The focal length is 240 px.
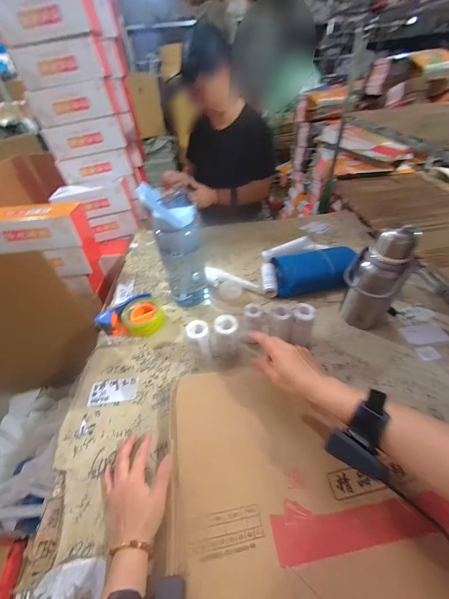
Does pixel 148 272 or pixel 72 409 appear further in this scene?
pixel 148 272

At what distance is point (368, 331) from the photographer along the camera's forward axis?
57.5 cm

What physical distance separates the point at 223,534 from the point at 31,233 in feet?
3.086

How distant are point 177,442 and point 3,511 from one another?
68.3 centimetres

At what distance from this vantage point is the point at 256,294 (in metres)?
0.688

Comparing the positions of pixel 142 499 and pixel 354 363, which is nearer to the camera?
pixel 142 499

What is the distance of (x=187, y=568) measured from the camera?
0.999 ft

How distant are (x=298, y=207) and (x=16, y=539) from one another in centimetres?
259.2

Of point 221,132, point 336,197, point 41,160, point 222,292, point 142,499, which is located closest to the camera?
point 142,499

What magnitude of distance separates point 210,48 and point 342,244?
0.854m

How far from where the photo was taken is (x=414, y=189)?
1.168m

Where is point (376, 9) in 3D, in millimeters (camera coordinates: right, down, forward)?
(508, -967, 798)

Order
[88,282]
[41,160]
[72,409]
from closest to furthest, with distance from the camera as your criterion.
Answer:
[72,409], [88,282], [41,160]

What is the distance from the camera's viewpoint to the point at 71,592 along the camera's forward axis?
32.4 centimetres

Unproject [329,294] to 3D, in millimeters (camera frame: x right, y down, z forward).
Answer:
(292, -15, 669)

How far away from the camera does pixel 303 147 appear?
211.5 cm

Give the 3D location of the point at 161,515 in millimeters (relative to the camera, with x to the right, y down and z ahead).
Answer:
(-92, 315, 349)

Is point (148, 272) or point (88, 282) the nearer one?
point (148, 272)

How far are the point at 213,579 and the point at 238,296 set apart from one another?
0.536 meters

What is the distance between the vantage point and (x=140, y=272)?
2.740 ft

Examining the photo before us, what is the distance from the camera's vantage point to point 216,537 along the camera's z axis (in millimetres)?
324

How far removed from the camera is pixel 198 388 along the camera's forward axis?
454 mm

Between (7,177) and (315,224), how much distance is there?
1509 millimetres
